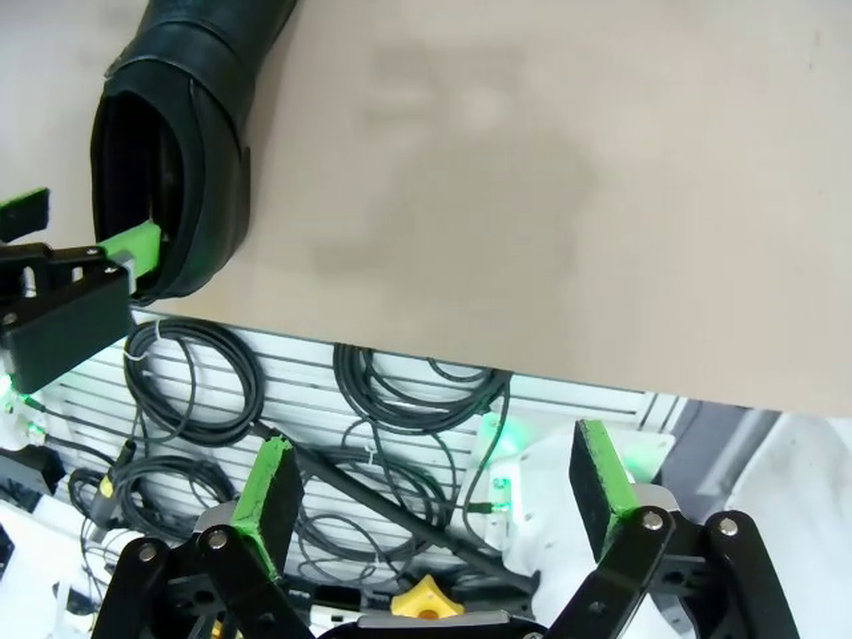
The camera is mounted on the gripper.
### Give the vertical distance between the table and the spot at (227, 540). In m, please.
Its height is 0.223 metres.

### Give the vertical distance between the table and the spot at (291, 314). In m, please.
Its height is 0.000 metres.

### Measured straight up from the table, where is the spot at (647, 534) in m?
It's 0.222 metres up.

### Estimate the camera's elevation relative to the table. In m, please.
The camera is at 0.278 metres.

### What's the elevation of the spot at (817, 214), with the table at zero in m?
It's 0.000 metres up.

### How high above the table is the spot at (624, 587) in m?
It's 0.235 metres up.

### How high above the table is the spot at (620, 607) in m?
Its height is 0.240 metres.

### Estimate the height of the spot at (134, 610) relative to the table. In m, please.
Its height is 0.246 metres.

